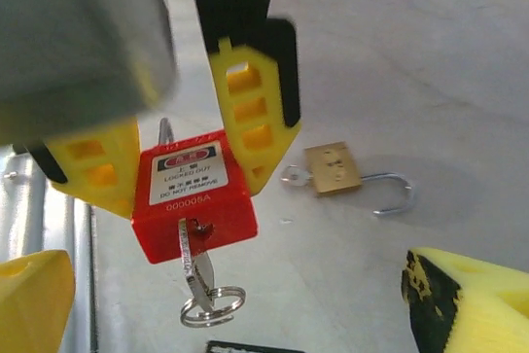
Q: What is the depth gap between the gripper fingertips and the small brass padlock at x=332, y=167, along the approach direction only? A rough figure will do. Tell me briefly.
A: About 22 cm.
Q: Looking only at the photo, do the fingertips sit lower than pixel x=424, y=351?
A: No.
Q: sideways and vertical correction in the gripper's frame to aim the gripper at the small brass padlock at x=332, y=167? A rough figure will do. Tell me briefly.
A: Move 9 cm to the right and 11 cm down.
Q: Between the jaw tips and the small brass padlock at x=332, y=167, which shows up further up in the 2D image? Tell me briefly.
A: The small brass padlock at x=332, y=167 is further up in the 2D image.
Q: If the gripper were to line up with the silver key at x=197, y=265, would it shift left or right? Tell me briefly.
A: It's left for the silver key at x=197, y=265.
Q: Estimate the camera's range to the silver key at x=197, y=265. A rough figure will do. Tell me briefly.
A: The silver key at x=197, y=265 sits about 12 cm away.
